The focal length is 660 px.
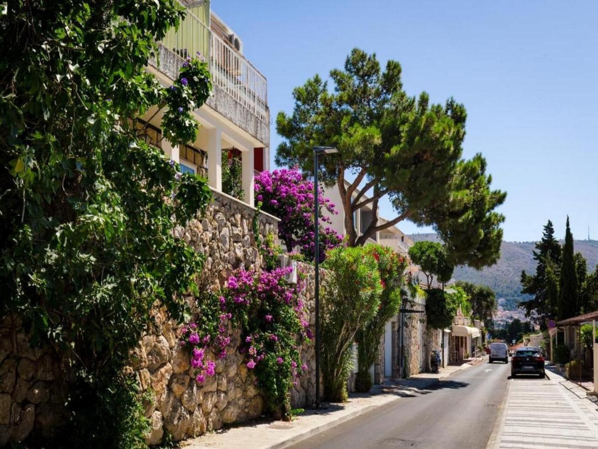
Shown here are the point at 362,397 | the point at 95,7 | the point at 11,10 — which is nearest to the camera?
the point at 11,10

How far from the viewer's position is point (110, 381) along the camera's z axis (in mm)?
9969

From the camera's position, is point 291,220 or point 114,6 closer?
point 114,6

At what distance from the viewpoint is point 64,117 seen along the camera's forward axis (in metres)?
8.34

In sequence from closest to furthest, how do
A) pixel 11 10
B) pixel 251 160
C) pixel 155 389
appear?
pixel 11 10 → pixel 155 389 → pixel 251 160

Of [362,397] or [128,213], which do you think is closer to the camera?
[128,213]

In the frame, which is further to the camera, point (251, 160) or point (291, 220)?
point (291, 220)

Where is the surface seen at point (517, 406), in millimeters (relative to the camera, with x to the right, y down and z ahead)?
(6847, 5704, 20578)

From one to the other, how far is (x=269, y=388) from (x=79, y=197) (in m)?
7.87

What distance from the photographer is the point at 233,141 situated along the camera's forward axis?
17094 mm

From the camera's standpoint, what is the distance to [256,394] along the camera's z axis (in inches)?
618

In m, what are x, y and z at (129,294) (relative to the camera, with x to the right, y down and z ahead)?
(-2.50, 1.03, 9.68)

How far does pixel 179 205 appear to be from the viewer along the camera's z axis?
10.4 metres

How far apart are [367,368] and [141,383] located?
1523 cm

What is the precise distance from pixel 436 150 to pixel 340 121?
4876 mm

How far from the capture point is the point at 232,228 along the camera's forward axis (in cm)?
1522

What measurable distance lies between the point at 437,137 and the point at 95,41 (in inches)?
889

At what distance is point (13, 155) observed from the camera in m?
7.90

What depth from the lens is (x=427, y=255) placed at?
42844 mm

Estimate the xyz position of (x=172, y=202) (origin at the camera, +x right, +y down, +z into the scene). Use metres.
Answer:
(-2.36, -0.41, 12.19)

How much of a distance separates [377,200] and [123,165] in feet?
77.4

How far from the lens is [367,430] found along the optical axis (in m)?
15.3

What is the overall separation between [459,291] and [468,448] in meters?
42.8
